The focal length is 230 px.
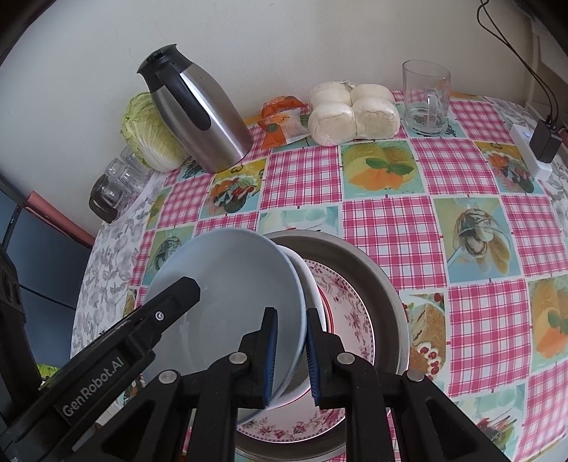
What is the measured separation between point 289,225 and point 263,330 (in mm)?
224

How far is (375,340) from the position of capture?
15.8 centimetres

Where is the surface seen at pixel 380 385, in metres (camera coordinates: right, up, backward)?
(0.034, -0.053, -0.062)

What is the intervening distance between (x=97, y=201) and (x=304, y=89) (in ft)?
1.987

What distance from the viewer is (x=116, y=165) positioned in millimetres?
553

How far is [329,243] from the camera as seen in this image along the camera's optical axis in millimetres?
217

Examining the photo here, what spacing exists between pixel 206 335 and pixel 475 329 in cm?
26.3

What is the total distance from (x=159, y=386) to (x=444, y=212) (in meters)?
0.317

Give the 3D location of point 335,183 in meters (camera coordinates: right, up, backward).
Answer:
(0.073, 0.068, -0.316)

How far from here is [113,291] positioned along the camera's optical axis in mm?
399

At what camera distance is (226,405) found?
5.0 cm

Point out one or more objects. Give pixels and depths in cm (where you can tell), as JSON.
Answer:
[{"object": "metal basin", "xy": [375, 275], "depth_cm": 18.3}, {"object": "floral plate", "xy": [346, 312], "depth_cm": 19.3}, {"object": "steel thermos jug", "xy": [197, 118], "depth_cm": 29.2}, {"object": "glass mug", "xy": [428, 99]}, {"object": "light blue bowl", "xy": [230, 289], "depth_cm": 14.9}]

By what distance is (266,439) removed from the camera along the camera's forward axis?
0.440 feet

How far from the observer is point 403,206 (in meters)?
0.265

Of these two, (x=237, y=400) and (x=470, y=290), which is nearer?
(x=237, y=400)

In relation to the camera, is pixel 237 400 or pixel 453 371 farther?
pixel 453 371

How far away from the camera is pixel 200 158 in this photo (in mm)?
411

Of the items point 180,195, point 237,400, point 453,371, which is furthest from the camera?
point 180,195
